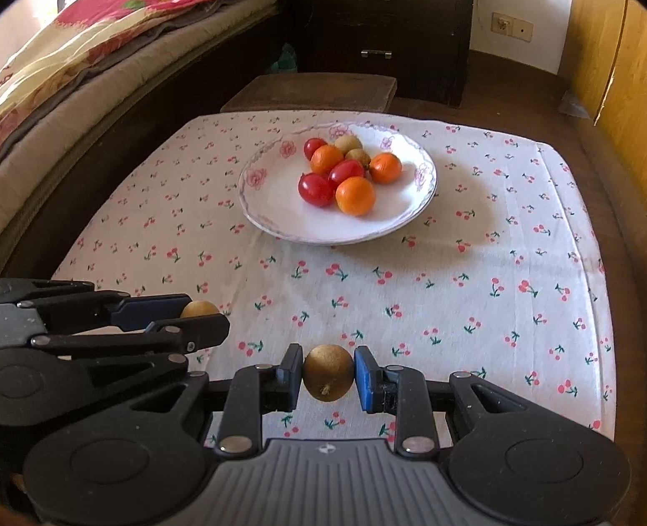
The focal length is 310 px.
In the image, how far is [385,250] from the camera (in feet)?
0.844

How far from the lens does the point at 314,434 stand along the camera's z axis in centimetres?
17.8

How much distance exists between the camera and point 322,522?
0.036 m

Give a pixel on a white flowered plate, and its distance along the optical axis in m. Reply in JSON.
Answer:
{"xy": [274, 212], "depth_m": 0.283}

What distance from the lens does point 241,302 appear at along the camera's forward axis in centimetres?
24.4

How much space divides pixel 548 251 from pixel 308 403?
246mm

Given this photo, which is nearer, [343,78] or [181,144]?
[181,144]

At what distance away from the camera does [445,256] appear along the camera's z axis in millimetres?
247

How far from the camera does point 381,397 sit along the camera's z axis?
3.75 inches

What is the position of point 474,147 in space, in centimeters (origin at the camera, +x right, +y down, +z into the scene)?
(18.6, -14.5, 33.5)

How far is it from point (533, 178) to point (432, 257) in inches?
7.37

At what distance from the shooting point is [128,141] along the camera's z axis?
401mm

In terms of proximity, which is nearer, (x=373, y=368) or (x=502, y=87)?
(x=373, y=368)

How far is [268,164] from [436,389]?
288mm

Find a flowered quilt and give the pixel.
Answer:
(73, 45)

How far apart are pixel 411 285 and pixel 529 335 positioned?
10.4 cm

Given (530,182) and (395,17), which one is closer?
(530,182)

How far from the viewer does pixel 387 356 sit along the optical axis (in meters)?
0.205

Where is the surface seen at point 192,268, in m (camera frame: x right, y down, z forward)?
(-0.121, 0.004, 0.270)
